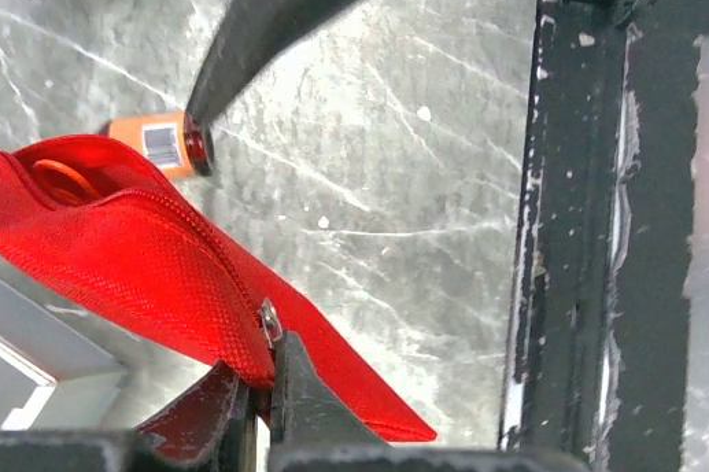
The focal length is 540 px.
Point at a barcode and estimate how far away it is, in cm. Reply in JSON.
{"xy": [161, 136], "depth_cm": 33.8}
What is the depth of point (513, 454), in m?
0.04
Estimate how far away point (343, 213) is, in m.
0.38
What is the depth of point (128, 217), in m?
0.14
